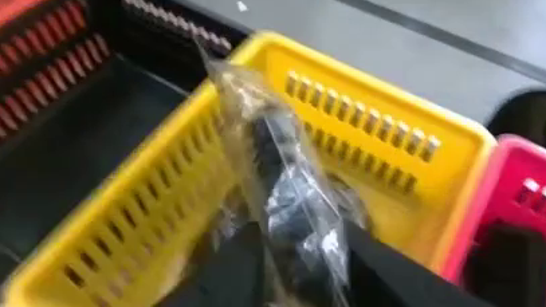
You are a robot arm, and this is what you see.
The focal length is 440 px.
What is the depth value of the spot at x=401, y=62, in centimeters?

157.1 cm.

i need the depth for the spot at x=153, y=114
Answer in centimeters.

24.5 cm.

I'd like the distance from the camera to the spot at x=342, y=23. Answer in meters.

1.676 m.

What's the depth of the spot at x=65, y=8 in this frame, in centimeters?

22.7 cm.

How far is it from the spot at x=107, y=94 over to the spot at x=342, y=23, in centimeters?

154.1 cm.

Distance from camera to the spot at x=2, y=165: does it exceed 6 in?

Yep.

